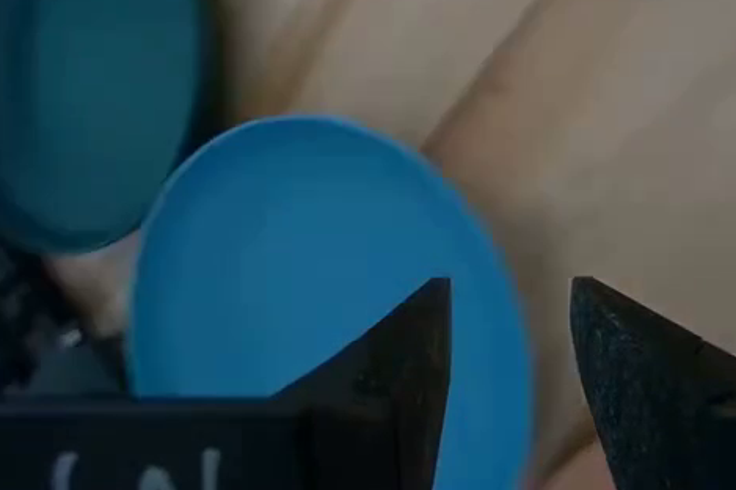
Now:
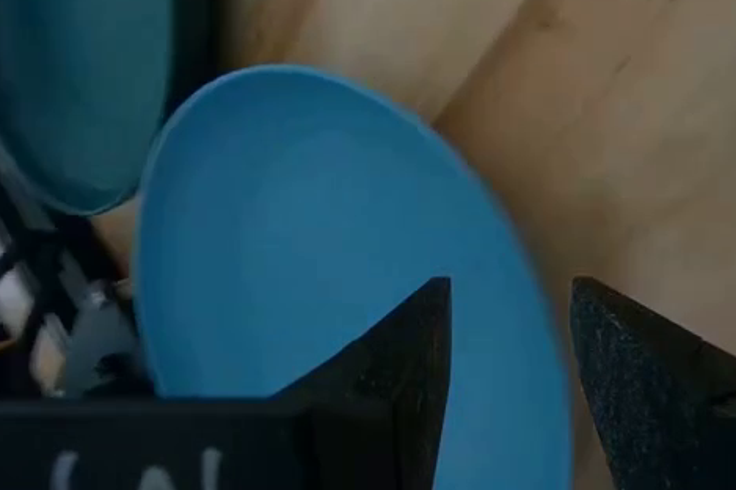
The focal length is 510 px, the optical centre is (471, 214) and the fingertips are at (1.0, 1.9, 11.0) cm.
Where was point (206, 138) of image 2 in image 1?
[218, 172]
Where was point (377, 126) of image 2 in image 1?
[372, 158]
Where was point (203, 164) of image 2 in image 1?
[211, 196]
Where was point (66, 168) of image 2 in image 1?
[52, 215]
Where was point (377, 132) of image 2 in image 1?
[372, 163]
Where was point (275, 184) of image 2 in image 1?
[276, 211]
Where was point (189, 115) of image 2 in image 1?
[203, 158]
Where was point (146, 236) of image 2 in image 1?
[145, 265]
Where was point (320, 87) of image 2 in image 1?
[328, 127]
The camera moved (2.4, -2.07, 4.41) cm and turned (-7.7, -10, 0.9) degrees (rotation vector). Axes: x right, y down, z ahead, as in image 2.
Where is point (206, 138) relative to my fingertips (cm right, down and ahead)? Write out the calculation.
Match in image 1: (218, 172)
Lens distortion: small
Corrected for the turn = (218, 172) rotated by (7.7, 10, -0.9) degrees = (316, 110)
Disparity in x = 316 − 206 = 110 px
Pixels from centre = 316 − 471 = -155 px
Depth = (focal length × move right − pixels from centre × move ahead) ÷ disparity = (510 × 2.4 − (-155) × 4.41) ÷ 110 = (1224 − (-683.55)) ÷ 110 = 1907.55 ÷ 110 = 17.3 cm
Right of the camera = (x − centre x) × depth ÷ focal length = (206 − 471) × 17.3 ÷ 510 = -9.0 cm
Down from the camera = (y − centre y) × depth ÷ focal length = (138 − 214) × 17.3 ÷ 510 = -2.6 cm
Offset = (right, down, depth) − fingertips = (-9.0, -2.6, 17.3) − (1.0, 1.9, 11.0) = (-10.0, -4.5, 6.3) cm
Would closing now pinch that exact spot? no
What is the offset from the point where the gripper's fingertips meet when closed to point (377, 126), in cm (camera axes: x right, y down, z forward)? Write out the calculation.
Match in image 1: (372, 158)
Lens distortion: small
Corrected for the turn = (372, 158) rotated by (7.7, 10, -0.9) degrees = (460, 90)
Disparity in x = 460 − 377 = 83 px
Pixels from centre = 460 − 471 = -11 px
Depth = (focal length × move right − pixels from centre × move ahead) ÷ disparity = (510 × 2.4 − (-11) × 4.41) ÷ 83 = (1224 − (-48.51)) ÷ 83 = 1272.51 ÷ 83 = 15.3 cm
Right of the camera = (x − centre x) × depth ÷ focal length = (377 − 471) × 15.3 ÷ 510 = -2.8 cm
Down from the camera = (y − centre y) × depth ÷ focal length = (126 − 214) × 15.3 ÷ 510 = -2.6 cm
Offset = (right, down, depth) − fingertips = (-2.8, -2.6, 15.3) − (1.0, 1.9, 11.0) = (-3.8, -4.5, 4.3) cm
Would closing now pinch that exact spot? no
